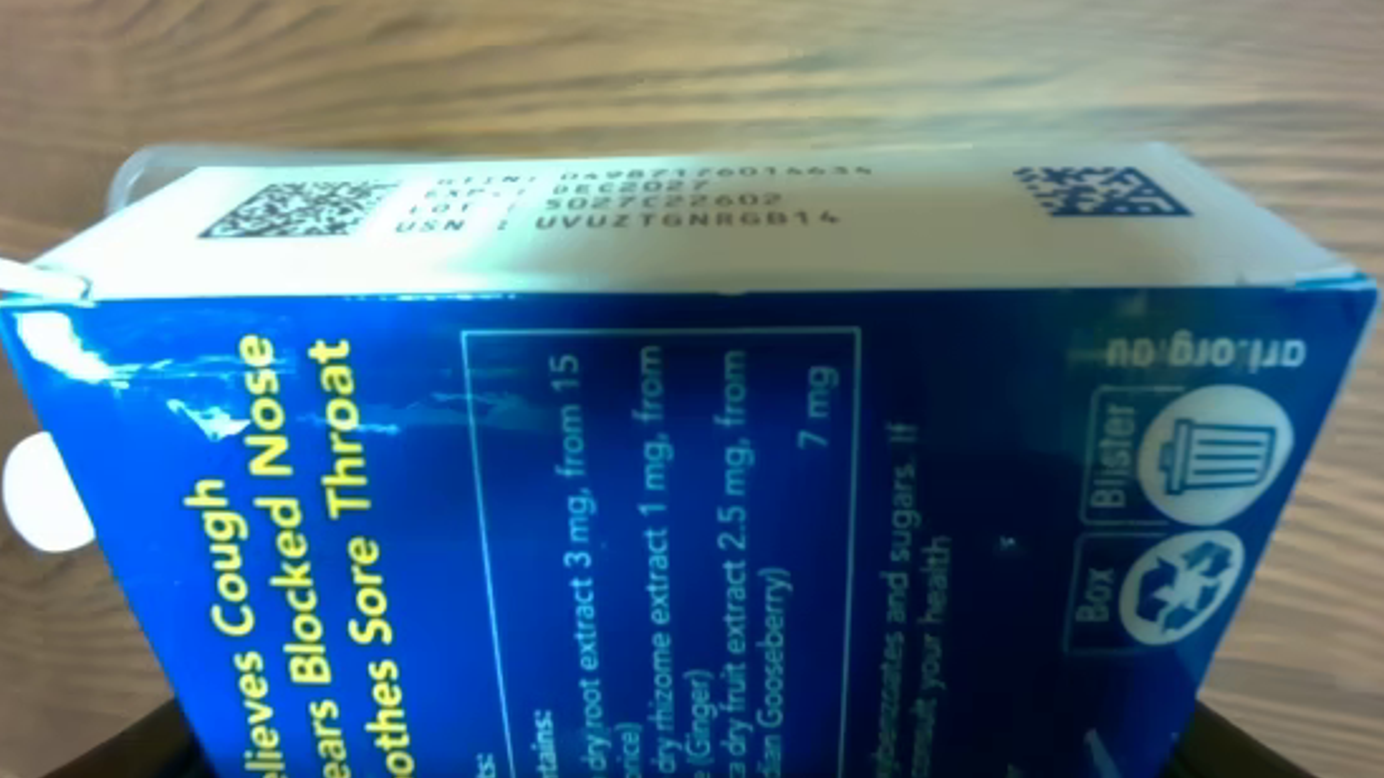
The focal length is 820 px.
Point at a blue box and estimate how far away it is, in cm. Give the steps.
Position in the image: (721, 473)
Opposite edges: (78, 492), (1300, 465)
Size in pixels = √((1300 − 78)² + (492 − 465)²) = 1222 px
Real size ≈ 8.1 cm
Depth = focal length × real size ÷ size in pixels = 820 × 8.1 ÷ 1222 = 5.4 cm
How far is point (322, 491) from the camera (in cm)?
5.5
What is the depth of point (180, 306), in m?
0.050
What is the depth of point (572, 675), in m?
0.060
